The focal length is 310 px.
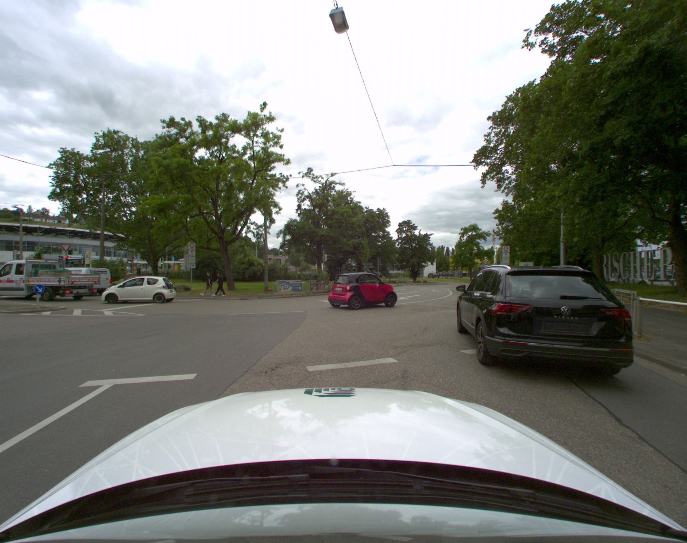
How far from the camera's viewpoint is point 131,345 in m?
6.48

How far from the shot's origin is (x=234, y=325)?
897cm

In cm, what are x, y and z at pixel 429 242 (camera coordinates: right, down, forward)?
(1667, -569, 6179)

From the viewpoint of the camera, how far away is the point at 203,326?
28.8ft

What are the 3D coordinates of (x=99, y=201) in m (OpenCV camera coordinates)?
(-30.66, -8.73, 37.40)

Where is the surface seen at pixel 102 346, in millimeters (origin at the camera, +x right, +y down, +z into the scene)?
(-5189, 1582, 6440)

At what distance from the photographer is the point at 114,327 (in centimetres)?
858

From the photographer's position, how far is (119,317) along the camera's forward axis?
34.0 ft

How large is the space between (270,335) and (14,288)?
1937 cm

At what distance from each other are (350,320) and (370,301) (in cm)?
370

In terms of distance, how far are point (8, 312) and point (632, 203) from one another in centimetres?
2937

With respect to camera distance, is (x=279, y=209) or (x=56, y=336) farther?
(x=279, y=209)

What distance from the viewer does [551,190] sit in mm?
15814

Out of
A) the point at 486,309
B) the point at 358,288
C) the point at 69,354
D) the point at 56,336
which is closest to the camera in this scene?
the point at 486,309

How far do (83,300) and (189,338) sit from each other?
50.3ft

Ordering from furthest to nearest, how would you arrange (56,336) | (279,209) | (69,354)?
(279,209), (56,336), (69,354)

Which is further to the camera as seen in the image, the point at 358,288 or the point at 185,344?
the point at 358,288

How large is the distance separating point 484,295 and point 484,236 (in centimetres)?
7156

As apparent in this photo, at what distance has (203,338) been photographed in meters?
7.04

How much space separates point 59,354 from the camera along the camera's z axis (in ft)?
18.6

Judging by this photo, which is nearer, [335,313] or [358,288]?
[335,313]

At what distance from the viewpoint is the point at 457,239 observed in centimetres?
7368

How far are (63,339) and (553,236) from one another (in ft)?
115
